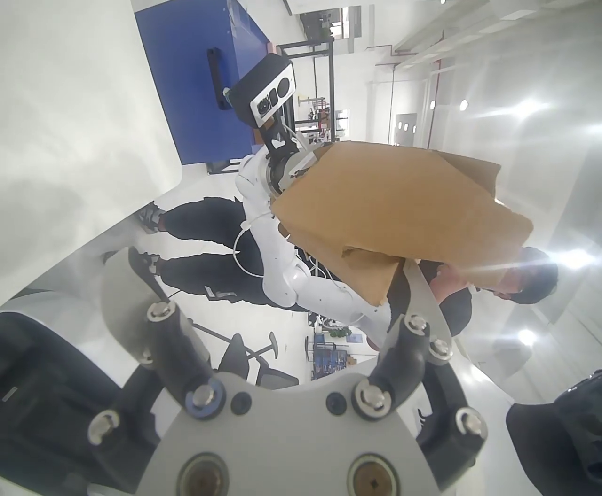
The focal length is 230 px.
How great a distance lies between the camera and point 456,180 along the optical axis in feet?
0.356

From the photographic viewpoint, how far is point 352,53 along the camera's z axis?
5.947 m

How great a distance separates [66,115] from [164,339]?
0.436 metres

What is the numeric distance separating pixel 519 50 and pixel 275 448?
6.165 m

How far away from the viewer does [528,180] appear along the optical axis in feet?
11.573

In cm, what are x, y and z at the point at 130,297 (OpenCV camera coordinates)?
(-6.0, 1.9, 8.1)

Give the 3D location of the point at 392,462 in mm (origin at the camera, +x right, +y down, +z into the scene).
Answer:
(23, 49, 47)

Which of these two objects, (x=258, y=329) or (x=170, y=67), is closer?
(x=170, y=67)

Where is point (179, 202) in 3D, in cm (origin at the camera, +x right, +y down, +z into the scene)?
(-80.4, -32.5, 158.5)

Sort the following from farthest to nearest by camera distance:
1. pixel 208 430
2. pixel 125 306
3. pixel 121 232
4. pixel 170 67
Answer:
pixel 121 232 > pixel 170 67 > pixel 125 306 > pixel 208 430

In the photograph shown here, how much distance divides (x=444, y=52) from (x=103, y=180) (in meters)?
7.906

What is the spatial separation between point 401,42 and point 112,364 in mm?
8632

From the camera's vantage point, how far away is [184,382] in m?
0.064

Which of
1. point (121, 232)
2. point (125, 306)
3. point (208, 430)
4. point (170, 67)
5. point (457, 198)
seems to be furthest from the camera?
point (121, 232)

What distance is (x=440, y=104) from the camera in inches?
220.58

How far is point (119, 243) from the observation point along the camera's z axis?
44.06 inches

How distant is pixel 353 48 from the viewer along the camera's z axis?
586.8 centimetres

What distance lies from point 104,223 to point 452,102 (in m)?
7.278

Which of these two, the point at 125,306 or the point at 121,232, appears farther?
the point at 121,232

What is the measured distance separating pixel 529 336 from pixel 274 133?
19.296 ft

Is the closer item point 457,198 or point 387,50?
point 457,198

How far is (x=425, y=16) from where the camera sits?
4.903 meters

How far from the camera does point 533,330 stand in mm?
3722
